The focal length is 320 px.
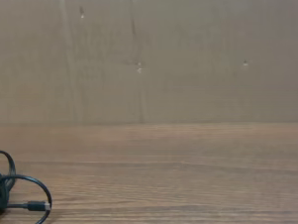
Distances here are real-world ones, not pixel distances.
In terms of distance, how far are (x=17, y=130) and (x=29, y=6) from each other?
10.36 inches

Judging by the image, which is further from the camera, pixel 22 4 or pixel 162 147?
pixel 22 4

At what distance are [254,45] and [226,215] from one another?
309 mm

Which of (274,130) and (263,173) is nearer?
(263,173)

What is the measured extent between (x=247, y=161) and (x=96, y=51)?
1.120ft

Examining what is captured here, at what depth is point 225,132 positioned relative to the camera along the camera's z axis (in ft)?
1.925

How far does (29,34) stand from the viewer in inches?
25.31

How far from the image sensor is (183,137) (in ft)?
1.908

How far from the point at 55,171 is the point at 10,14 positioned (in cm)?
34.3

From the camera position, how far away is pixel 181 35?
0.582 meters

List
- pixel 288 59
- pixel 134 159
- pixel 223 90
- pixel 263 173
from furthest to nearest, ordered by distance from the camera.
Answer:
pixel 223 90 → pixel 288 59 → pixel 134 159 → pixel 263 173

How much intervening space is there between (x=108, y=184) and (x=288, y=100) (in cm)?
34.9

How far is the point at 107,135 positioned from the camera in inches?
24.52

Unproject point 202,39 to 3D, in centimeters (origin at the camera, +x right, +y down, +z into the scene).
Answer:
(9.2, -12.6, 57.7)

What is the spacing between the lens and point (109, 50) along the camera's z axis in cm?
62.0

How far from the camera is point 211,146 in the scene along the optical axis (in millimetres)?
544

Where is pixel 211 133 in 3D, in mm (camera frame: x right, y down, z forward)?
(111, 39, 588)

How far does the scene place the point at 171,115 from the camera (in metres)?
0.638

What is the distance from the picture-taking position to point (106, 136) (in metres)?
0.618

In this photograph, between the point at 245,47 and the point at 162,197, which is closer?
the point at 162,197

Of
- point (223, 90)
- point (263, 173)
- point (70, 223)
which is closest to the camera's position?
point (70, 223)

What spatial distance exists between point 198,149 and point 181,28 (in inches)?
8.47

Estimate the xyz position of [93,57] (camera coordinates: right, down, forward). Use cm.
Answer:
(-11.0, -10.5, 63.2)
